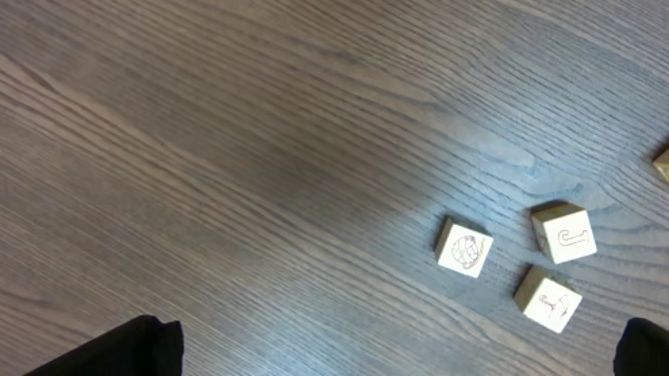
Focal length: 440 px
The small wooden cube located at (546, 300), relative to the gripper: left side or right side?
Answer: right
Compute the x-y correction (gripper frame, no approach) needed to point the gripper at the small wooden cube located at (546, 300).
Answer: 11.2 cm to the right, then 12.7 cm down
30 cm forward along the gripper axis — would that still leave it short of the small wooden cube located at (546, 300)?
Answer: no
